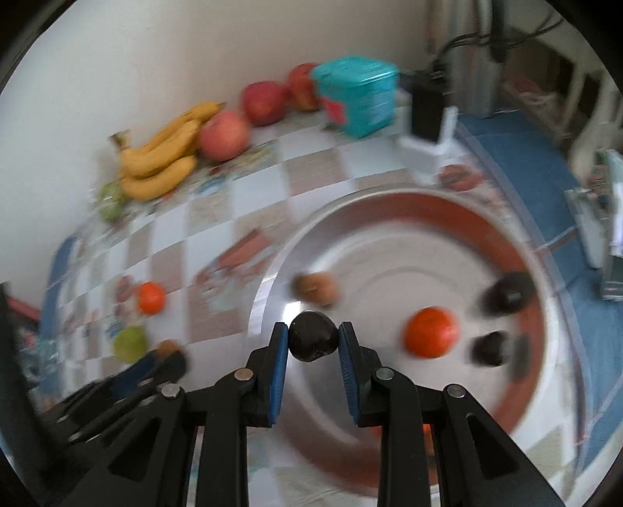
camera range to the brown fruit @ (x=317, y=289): 18 centimeters.
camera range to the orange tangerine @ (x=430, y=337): 14 centimeters.
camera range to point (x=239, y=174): 28 centimeters.
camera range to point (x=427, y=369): 15 centimeters.
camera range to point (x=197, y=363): 20 centimeters.
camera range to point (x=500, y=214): 18 centimeters.
